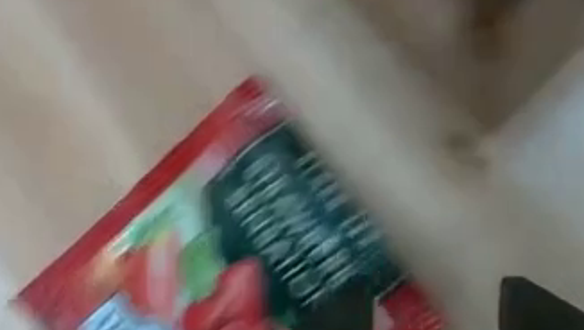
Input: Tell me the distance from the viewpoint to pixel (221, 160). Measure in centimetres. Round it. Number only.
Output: 13
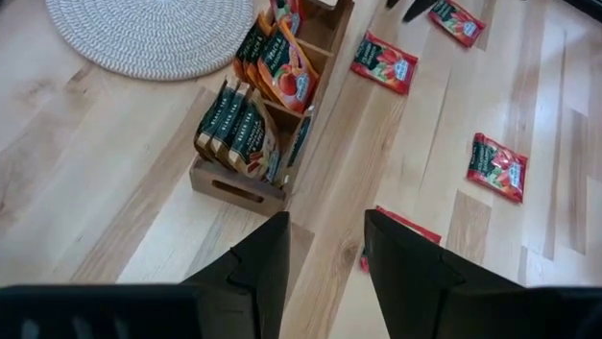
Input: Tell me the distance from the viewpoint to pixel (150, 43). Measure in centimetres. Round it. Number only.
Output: 30
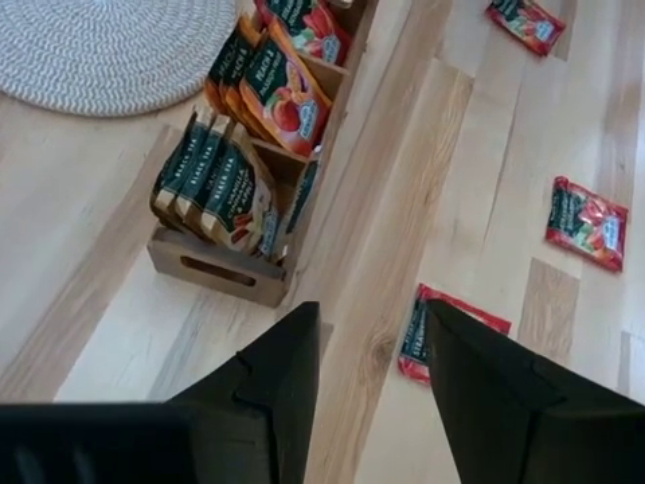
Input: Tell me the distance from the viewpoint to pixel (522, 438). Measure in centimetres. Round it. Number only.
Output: 6
